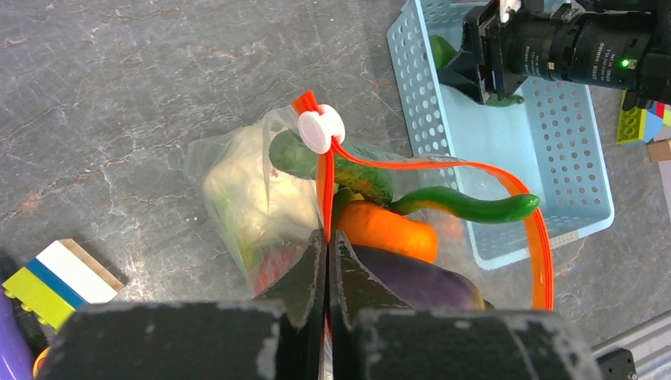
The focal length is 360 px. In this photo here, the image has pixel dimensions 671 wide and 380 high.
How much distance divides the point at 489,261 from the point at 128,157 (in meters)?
0.359

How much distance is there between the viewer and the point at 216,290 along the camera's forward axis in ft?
1.149

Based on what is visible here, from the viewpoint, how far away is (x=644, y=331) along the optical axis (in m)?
0.543

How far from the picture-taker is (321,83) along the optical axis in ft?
1.318

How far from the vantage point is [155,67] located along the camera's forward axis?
347 millimetres

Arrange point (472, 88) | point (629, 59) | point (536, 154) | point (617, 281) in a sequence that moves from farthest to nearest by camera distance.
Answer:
point (617, 281), point (536, 154), point (472, 88), point (629, 59)

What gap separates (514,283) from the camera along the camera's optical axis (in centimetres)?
47.0

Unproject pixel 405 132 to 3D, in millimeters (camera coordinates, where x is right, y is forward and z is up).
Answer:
(83, 432, 68)

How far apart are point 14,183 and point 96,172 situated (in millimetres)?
61

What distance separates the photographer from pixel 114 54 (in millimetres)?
336

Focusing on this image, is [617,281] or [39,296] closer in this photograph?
[39,296]

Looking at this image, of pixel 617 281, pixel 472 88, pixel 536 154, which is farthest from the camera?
pixel 617 281

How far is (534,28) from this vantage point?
1.050 ft

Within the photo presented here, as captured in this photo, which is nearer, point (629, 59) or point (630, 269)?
point (629, 59)

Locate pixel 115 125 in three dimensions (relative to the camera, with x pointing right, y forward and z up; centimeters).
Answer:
(-20.4, 33.2, 6.0)

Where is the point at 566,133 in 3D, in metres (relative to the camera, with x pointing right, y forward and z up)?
(0.289, 0.450, 0.070)

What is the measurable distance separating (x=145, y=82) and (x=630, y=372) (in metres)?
0.730

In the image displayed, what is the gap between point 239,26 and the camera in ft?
1.236

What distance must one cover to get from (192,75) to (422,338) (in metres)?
0.380

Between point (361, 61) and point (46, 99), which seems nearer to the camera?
point (46, 99)

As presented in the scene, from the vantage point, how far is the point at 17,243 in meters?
0.301

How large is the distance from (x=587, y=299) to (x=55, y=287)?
24.81 inches

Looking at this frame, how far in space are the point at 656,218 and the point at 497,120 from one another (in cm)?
34.4
